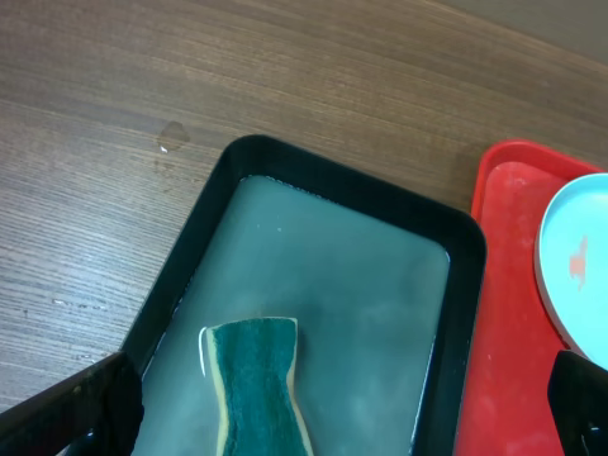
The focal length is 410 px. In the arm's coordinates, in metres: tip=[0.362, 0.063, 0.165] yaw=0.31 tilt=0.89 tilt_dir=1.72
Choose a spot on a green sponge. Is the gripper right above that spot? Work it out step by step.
Green sponge: pixel (256, 379)
Spot straight below the gripper: (290, 395)
Gap right in the image: about -0.020 m
Gap up in the image: about 0.007 m
Image right, in the arm's axes = (cos(yaw), sin(yaw)) = (cos(0.31), sin(0.31)) = (0.952, 0.305)
Image up, in the arm's axes = (-sin(yaw), cos(yaw)) = (-0.305, 0.952)
Move = gap right * image right + gap up * image up = -0.020 * (0.952, 0.305) + 0.007 * (-0.305, 0.952) = (-0.021, 0.001) m
Target = tip + move = (0.362, 0.063) + (-0.021, 0.001) = (0.341, 0.064) m
Length of the move = sqrt((-0.021)^2 + 0.001^2) = 0.021 m
Lined up (within 0.02 m)? 0.021 >= 0.02, so no
